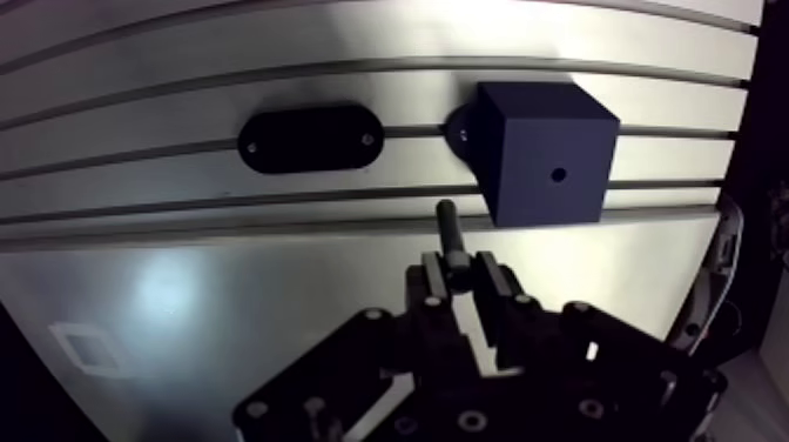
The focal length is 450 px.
If a spotlight crossed the photo starting at the right edge, would it light the dark block at [544, 131] before or after lighting the centre?
Answer:
Before
Would the test x < width / 2 evaluate to true for the dark block at [544, 131]?
Answer:
No
